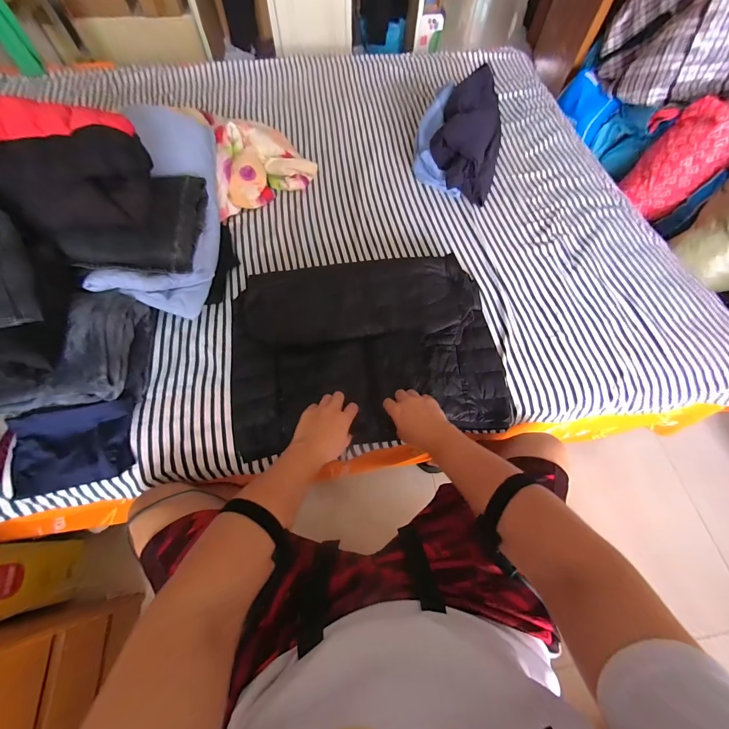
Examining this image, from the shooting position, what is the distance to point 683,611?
99.5 cm

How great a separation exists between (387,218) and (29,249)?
0.754 metres

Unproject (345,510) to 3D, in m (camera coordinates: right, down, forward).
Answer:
(-0.063, 0.486, 1.076)

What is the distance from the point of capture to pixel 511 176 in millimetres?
974

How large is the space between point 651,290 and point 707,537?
801 mm

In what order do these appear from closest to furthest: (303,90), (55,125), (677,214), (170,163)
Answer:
(55,125)
(170,163)
(303,90)
(677,214)

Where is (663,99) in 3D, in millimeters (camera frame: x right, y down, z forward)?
(1247, -1107, 1348)

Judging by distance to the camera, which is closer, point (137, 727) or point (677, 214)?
point (137, 727)

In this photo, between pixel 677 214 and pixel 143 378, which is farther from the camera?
pixel 677 214

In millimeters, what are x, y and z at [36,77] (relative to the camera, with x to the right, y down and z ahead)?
(-1111, -970, 1094)

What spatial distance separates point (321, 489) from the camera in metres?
1.092

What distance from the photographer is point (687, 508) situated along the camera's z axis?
1013mm

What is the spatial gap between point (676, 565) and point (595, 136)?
1.925m

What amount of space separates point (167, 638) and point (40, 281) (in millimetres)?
596

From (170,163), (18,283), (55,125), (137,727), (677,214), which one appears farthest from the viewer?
(677,214)

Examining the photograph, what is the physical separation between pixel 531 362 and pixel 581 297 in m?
0.238

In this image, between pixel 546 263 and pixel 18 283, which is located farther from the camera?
pixel 546 263

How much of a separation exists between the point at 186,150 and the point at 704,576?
187.4cm

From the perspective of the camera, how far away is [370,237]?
875mm

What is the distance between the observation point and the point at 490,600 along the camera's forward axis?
0.414 metres

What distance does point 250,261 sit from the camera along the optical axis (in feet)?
2.797

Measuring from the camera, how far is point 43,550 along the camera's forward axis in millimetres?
773

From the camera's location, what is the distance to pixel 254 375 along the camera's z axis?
0.674 meters
